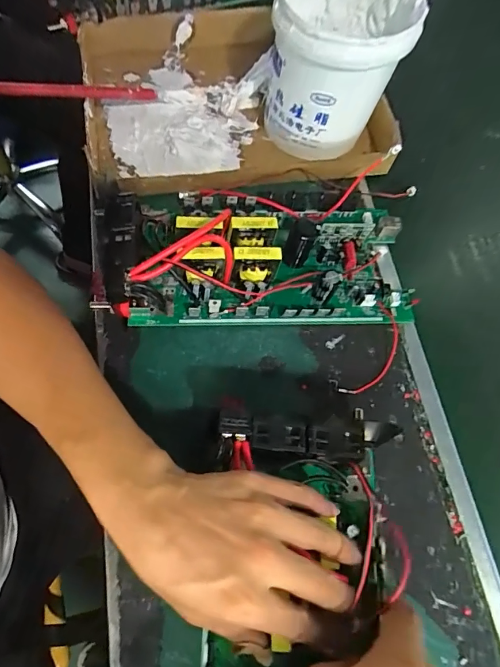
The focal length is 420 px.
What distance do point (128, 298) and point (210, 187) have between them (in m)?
0.162

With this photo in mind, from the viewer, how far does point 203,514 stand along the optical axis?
22.3 centimetres

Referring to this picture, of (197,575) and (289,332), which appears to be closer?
(197,575)

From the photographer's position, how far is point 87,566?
84.0 centimetres

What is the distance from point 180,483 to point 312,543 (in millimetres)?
87

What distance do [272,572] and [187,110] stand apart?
48.1 centimetres

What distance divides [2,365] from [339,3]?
1.529 feet

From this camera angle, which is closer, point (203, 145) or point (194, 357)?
point (194, 357)

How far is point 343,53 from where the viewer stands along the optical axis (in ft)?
1.259

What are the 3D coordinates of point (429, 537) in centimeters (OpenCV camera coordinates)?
(13.4, 15.9, 32.6)

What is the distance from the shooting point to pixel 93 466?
23.3cm

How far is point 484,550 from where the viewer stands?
0.328 m

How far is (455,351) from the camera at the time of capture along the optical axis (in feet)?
2.610

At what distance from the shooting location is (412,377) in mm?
393

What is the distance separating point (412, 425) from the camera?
368 mm

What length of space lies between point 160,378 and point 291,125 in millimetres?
289

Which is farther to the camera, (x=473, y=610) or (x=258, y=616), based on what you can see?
(x=473, y=610)

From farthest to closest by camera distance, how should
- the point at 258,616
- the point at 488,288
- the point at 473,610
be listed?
the point at 488,288
the point at 473,610
the point at 258,616

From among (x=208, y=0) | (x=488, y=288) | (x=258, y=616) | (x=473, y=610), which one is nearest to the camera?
(x=258, y=616)

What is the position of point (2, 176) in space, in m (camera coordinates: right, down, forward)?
(-0.718, -0.440, 1.171)

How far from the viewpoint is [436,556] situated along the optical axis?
318 millimetres

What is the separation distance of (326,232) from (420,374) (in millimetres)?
154

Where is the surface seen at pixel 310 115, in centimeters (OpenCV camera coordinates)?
(5.0, -20.1, 44.3)
